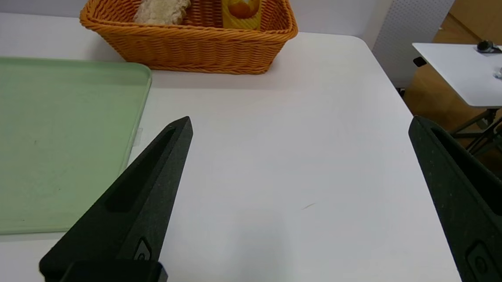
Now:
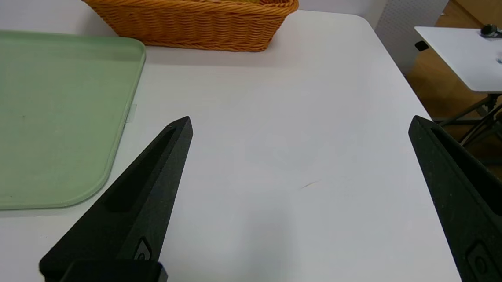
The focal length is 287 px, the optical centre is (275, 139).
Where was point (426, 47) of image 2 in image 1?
[423, 63]
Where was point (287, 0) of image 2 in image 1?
[287, 26]
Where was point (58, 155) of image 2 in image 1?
[68, 179]
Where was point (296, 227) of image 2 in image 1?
[296, 248]
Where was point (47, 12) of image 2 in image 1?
[58, 39]
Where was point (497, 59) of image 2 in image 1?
[494, 74]
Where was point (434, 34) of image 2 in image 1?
[432, 50]
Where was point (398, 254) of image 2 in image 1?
[396, 274]
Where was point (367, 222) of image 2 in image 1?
[365, 243]
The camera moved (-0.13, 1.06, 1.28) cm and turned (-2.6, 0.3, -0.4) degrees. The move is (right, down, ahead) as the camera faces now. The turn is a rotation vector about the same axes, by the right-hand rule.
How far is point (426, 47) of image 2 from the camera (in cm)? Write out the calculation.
In image 1: (423, 63)
Lens distortion: small
With the camera's turn undone = (423, 63) rotated by (2.6, -0.3, 0.4) degrees = (424, 50)
Disparity in y = 50 - 47 = 3 px, too small to triangulate
Estimated depth ~ 115.9 cm
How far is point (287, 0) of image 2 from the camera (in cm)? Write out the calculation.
In image 1: (287, 26)
Lens distortion: small
With the camera's turn undone = (287, 26) rotated by (2.6, -0.3, 0.4) degrees = (287, 11)
Disparity in y = 11 - 0 = 11 px
Pixels from centre = 11 - 139 = -128 px
Depth = (focal length * move down - pixels from centre * move ahead) / disparity = (287 * 1.06 - (-128) * 1.28) / 11 = (304.22 - (-163.84)) / 11 = 468.06 / 11 = 42.6 cm
